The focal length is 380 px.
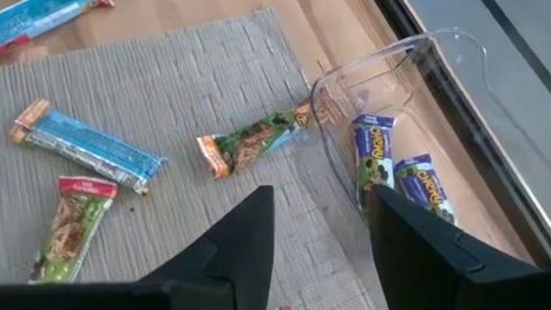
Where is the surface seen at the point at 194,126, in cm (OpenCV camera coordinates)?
(-7.5, -2.7, 35.8)

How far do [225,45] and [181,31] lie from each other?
0.049m

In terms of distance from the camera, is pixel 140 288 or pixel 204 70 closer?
pixel 140 288

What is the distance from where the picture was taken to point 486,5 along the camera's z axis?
6.540ft

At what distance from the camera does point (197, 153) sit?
34.9 centimetres

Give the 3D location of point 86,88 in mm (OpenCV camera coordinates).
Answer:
(-175, -61, 354)

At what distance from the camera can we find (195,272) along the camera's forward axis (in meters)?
0.062

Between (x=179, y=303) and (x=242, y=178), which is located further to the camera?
(x=242, y=178)

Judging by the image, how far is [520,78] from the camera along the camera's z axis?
5.980ft

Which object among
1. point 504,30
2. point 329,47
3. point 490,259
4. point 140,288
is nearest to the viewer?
point 140,288

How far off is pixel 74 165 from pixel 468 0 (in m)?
2.220

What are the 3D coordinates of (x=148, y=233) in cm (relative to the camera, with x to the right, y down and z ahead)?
(-10.3, 6.4, 31.7)

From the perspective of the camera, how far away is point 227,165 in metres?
0.343

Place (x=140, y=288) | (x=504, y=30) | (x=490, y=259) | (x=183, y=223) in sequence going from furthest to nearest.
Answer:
(x=504, y=30) > (x=183, y=223) > (x=490, y=259) > (x=140, y=288)

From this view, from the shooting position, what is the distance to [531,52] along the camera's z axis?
190.5 cm

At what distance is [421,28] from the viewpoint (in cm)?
43.1

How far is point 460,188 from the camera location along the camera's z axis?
376 millimetres

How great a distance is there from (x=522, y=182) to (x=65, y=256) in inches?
16.16

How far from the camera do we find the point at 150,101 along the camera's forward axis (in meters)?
0.360

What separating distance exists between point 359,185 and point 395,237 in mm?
270

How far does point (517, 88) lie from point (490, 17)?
1.469 feet

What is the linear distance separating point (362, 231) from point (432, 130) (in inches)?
5.47

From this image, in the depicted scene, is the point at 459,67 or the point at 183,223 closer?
the point at 183,223
